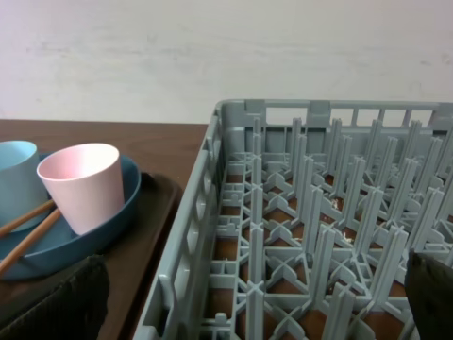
**Question:** Should a planner that only sees the right half of the picture be able to grasp the pink cup?
**Answer:** no

**Question:** Is more or less of the pink cup found on the photo's left half than on its right half?
**Answer:** more

